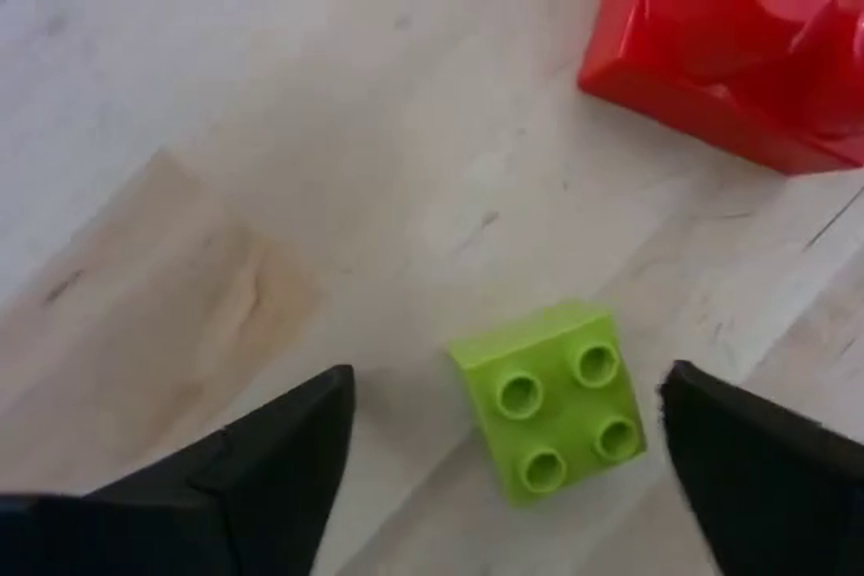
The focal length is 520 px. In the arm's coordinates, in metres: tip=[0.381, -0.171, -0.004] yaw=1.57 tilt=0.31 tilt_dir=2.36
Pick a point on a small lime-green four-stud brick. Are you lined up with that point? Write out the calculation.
Small lime-green four-stud brick: pixel (552, 399)
Where the gripper would land: (506, 383)
Gap right in the picture ≈ 0.006 m
Gap up in the picture ≈ -0.001 m
Picture right, in the arm's axes = (cos(yaw), sin(yaw)) = (cos(1.57), sin(1.57)) = (0.001, 1.000)
Picture up, in the arm's axes = (-sin(yaw), cos(yaw)) = (-1.000, 0.001)
Move = gap right * picture right + gap up * picture up = 0.006 * (0.001, 1.000) + (-0.001) * (-1.000, 0.001) = (0.001, 0.006) m
Target = tip + move = (0.381, -0.171) + (0.001, 0.006) = (0.382, -0.165) m
Length of the move = sqrt(0.001^2 + 0.006^2) = 0.006 m
Lined up (within 0.02 m)? 0.006 < 0.02, so yes
